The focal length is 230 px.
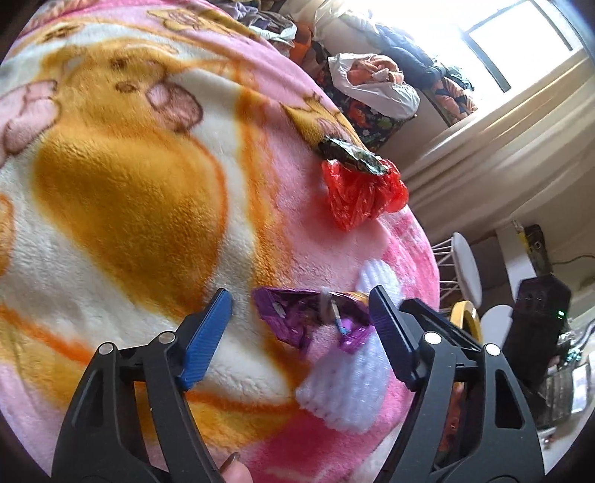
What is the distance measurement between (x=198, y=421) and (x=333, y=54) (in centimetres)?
177.2

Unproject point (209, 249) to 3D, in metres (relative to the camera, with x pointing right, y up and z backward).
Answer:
(-0.048, -0.007, -0.118)

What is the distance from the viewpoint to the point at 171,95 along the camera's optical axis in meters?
0.147

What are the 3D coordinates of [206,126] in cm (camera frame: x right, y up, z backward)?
(-7.2, 8.7, -15.5)

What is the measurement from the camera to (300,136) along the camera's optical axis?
0.219 metres

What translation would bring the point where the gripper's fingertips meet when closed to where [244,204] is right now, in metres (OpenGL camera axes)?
(-0.034, 0.056, -0.014)

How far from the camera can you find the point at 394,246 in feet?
0.869

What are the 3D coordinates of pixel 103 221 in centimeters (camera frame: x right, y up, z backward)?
(-10.0, 0.8, -8.6)

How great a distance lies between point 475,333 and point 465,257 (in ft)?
1.843

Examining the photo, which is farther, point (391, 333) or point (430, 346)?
point (391, 333)

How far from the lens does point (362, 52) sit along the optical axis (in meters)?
1.091

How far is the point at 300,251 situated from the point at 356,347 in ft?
0.258

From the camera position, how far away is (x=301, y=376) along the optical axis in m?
0.119

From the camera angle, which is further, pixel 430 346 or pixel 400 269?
pixel 400 269

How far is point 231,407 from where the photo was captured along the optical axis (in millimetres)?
90

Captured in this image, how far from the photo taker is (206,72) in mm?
172

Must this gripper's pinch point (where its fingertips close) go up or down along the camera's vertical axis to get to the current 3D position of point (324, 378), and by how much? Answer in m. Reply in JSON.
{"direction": "down", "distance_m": 0.038}

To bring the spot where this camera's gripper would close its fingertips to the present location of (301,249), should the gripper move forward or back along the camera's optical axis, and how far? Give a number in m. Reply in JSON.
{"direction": "forward", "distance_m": 0.033}

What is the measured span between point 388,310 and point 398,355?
22 millimetres

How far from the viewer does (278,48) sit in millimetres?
907

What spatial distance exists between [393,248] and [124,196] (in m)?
0.267

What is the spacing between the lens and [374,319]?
0.103 m

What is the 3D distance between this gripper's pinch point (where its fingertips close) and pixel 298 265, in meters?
0.030

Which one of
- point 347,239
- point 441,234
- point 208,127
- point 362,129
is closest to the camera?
point 208,127

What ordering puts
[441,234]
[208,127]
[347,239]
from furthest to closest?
[441,234] > [347,239] > [208,127]

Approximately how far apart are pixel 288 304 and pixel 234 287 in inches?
1.24

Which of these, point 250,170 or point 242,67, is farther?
point 242,67
